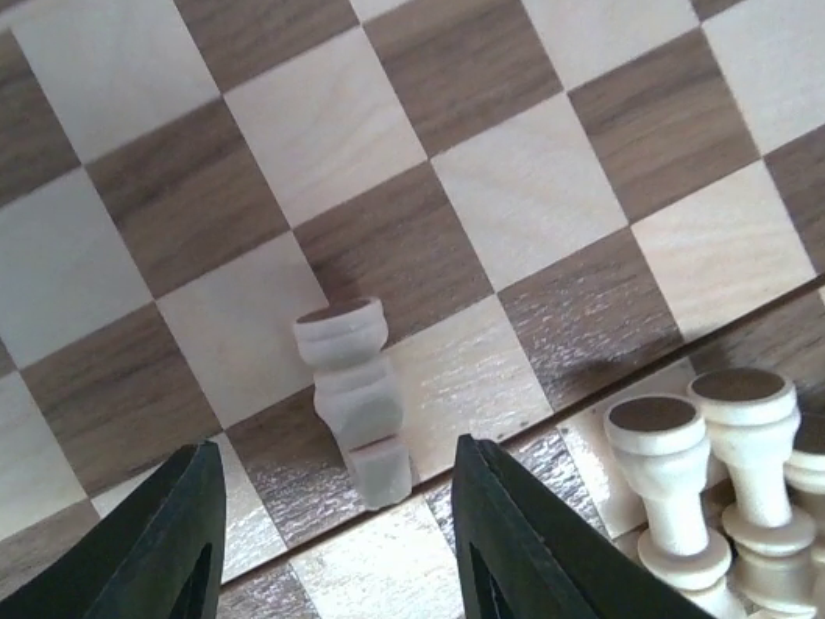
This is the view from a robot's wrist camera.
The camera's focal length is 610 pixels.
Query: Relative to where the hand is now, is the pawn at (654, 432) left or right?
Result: right
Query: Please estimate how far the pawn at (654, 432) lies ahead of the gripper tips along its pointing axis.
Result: 0.5 in
